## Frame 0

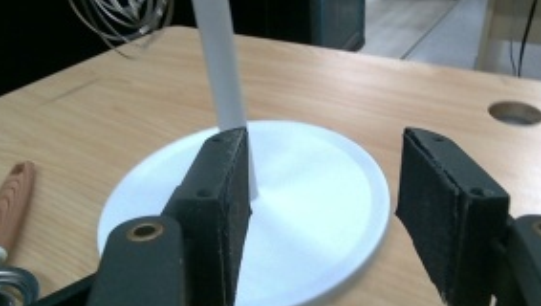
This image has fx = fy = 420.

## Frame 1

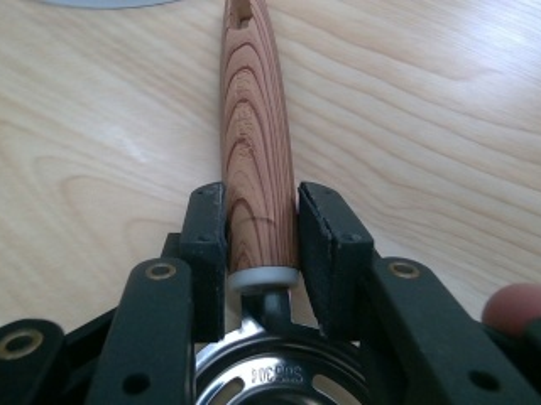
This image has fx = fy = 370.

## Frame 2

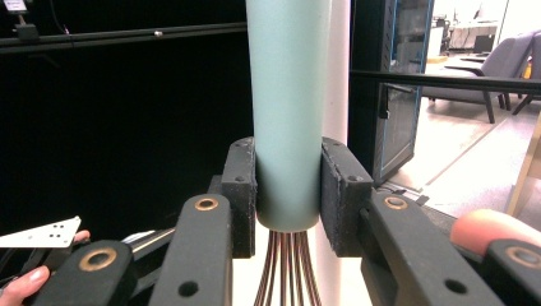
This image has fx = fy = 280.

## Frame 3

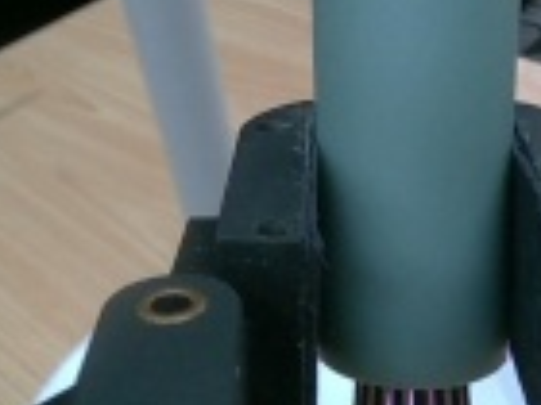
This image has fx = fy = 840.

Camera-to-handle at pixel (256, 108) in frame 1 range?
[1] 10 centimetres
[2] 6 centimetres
[1]

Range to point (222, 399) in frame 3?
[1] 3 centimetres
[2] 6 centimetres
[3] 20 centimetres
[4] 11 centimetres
[2]

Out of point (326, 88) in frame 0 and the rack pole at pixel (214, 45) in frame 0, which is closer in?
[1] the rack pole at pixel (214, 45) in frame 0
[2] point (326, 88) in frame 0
[1]

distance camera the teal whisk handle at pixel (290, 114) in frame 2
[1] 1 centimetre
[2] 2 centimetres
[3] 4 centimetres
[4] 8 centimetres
[4]

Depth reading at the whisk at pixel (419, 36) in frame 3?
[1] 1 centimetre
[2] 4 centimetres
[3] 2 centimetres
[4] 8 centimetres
[4]

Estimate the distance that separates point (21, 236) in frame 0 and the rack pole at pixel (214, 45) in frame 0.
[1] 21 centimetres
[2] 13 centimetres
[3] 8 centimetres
[1]

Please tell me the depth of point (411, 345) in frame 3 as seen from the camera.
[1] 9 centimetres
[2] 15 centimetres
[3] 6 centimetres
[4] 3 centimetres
[1]

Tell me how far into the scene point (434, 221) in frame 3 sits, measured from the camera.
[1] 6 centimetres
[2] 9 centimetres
[2]

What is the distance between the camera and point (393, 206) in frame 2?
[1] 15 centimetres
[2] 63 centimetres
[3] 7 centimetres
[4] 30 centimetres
[3]

